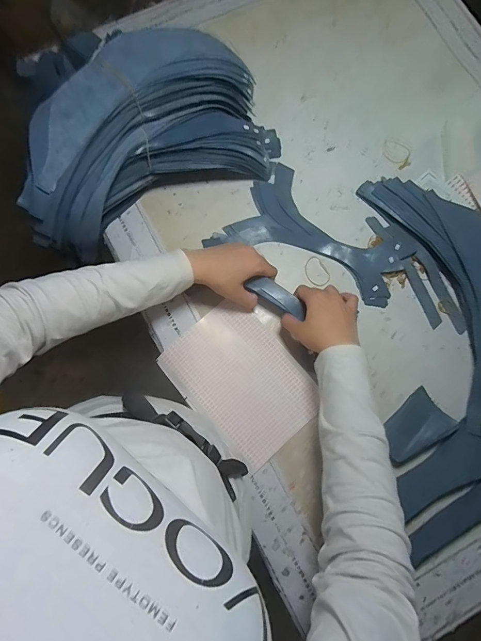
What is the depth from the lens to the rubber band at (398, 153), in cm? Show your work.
Edges: (398, 141), (398, 169)
Real size across the view ≈ 4.4 cm
Apparent size = 169 - 141 = 28 px
Focal length ≈ 360 px
Depth = focal length × real size / apparent size = 360 × 4.4 / 28 = 56.6 cm
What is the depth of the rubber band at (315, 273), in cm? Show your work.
Edges: (308, 258), (326, 286)
Real size across the view ≈ 4.8 cm
Apparent size = √((326 - 308)² + (286 - 258)²) = 33 px
Depth = focal length × real size / apparent size = 360 × 4.8 / 33 = 52.4 cm
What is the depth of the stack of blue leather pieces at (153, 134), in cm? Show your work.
Edges: (28, 146), (281, 146)
Real size across the view ≈ 33.1 cm
Apparent size = 281 - 28 = 253 px
Depth = focal length × real size / apparent size = 360 × 33.1 / 253 = 47.1 cm
